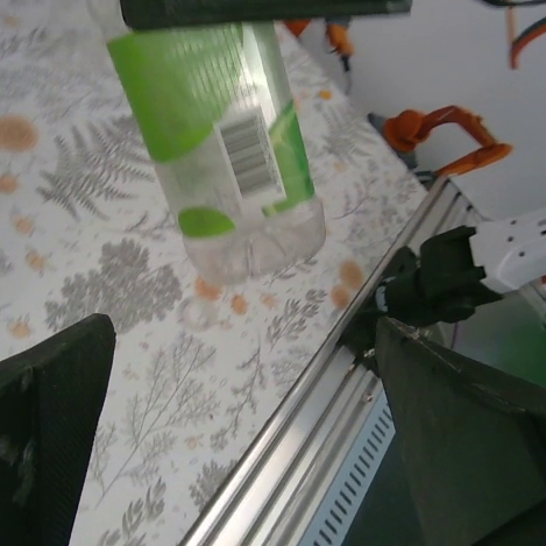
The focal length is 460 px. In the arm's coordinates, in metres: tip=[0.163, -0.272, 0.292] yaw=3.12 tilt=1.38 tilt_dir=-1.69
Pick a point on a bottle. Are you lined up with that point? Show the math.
Bottle: pixel (205, 89)
Going straight down, the gripper lands at: (87, 433)
Offset right in the image ≈ -0.029 m (measured parallel to the ground, though from here the point appears right of the landing spot)
Offset up in the image ≈ 0.063 m
Image right, in the arm's axes = (cos(yaw), sin(yaw)) = (cos(3.12), sin(3.12)) = (-1.000, 0.022)
Image up, in the arm's axes = (-sin(yaw), cos(yaw)) = (-0.022, -1.000)
Move = offset right × image right + offset up × image up = -0.029 × (-1.000, 0.022) + 0.063 × (-0.022, -1.000) = (0.028, -0.064) m
Goal = tip + move = (0.163, -0.272) + (0.028, -0.064) = (0.191, -0.336) m
Length of the move = √(0.028² + (-0.064)²) = 0.070 m
Lined up (within 0.02 m)? 0.070 ≥ 0.02, so no
